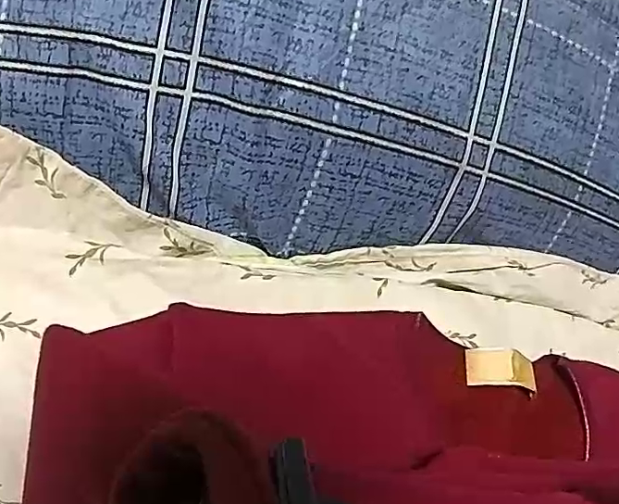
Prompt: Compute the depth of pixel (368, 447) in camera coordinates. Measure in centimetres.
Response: 19.3 cm

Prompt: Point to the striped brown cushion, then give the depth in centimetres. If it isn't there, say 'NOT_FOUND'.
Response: NOT_FOUND

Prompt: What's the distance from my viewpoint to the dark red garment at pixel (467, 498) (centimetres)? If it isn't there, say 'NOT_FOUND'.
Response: 16.8 cm

